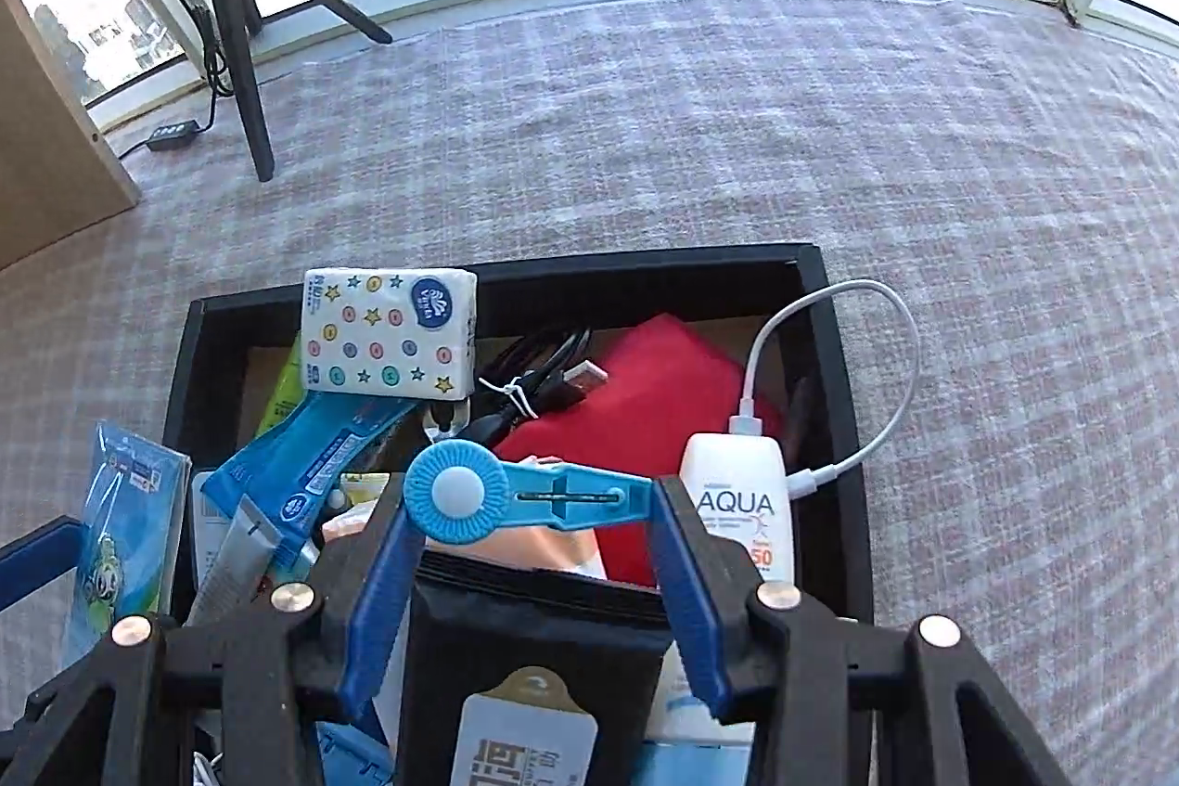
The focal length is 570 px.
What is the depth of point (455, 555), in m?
0.143
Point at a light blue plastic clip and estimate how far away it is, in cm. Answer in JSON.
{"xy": [524, 492], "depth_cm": 10.3}
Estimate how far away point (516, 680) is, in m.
0.130
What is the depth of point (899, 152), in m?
0.274
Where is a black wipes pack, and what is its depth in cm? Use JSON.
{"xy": [524, 733], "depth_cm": 12.5}
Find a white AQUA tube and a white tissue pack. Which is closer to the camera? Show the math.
White AQUA tube: at (747, 510), depth ≈ 16.4 cm
White tissue pack: at (390, 328), depth ≈ 21.0 cm
Comparison: 16.4 < 21.0
Closer: white AQUA tube
